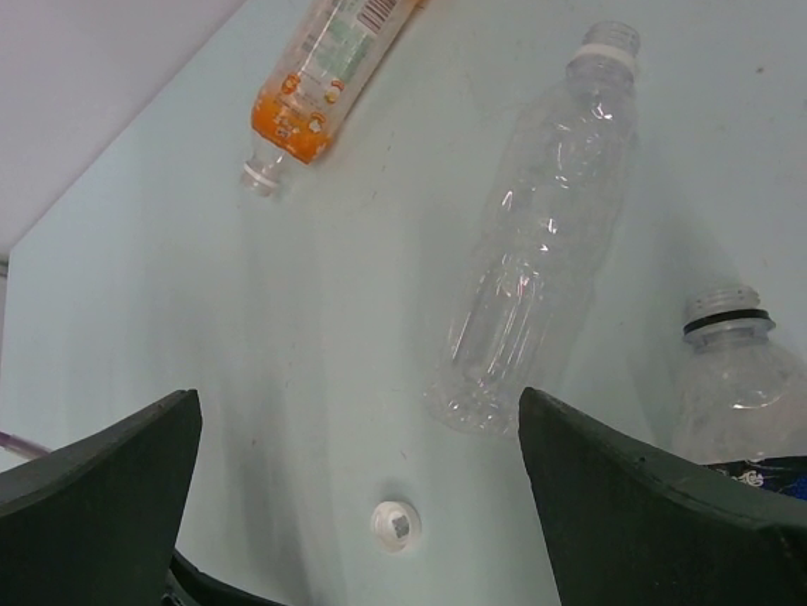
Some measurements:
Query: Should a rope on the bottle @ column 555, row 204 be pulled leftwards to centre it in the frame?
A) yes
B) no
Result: A)
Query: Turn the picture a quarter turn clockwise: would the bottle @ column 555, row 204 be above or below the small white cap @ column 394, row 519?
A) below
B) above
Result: A)
